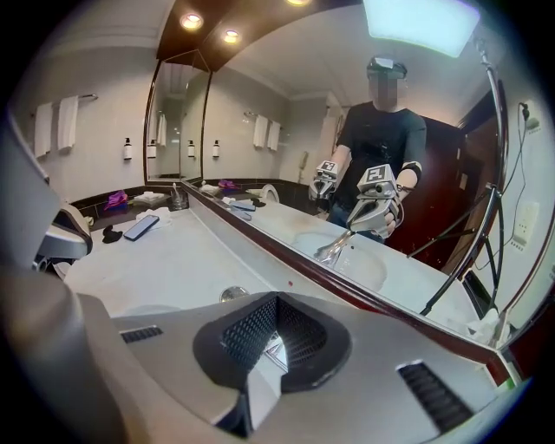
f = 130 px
**The spot at pixel <263, 170> is how far from the spot at pixel <241, 240>? Use centimetres. Answer in JSON.**
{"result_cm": 149.0}

**How far into the scene is the spot at pixel <186, 284>, counting from the camera? Use centimetres. Answer in JSON.**
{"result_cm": 26.4}

**does the spot at pixel <241, 240> sit further than 50 cm away from the lens
Answer in JSON.**
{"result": false}

**Farther one, the spot at pixel <263, 170> or the spot at pixel <212, 185>? Answer in JSON.**
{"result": "spot at pixel <263, 170>"}

**Distance to the spot at pixel <251, 113> exceeds distance to the spot at pixel <362, 291> by how much? Use centimetres. Answer in JSON.**
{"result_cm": 98.5}

**Tell me the distance from the camera to the spot at pixel <220, 174>. Use centimetres. Answer in JSON.**
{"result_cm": 125.3}

**Any idea how far the spot at pixel <212, 185> is from the spot at pixel <251, 113>? Use centimetres. Answer in JSON.**
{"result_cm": 90.3}

